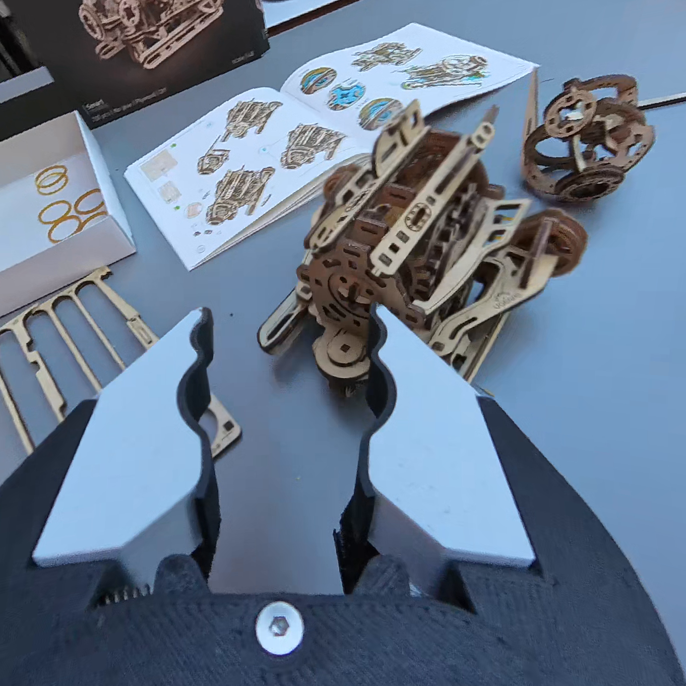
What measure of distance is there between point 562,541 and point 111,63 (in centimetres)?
45.5

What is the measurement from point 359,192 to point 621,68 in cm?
27.5

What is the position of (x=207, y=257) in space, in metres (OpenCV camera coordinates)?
(-0.090, -0.056, 0.254)

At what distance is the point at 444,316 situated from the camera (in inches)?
7.08

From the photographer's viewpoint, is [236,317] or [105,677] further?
[236,317]

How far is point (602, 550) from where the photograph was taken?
6.8cm

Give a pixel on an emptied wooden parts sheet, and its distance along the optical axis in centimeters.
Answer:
(70,348), 21.9 centimeters

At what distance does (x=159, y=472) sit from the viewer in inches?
2.79

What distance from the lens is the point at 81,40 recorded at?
314mm

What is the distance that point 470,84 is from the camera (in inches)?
12.54

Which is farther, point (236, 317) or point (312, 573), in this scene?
point (236, 317)

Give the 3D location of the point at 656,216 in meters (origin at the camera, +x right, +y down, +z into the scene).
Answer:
(0.162, -0.067, 0.239)

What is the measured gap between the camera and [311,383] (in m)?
0.201

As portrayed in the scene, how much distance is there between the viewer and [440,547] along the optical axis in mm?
65

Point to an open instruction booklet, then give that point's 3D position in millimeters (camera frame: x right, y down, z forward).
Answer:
[279, 154], at (-48, -134, 286)

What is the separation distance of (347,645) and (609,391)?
0.179 meters

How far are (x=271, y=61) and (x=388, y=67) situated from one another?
128mm

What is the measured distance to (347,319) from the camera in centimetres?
17.1
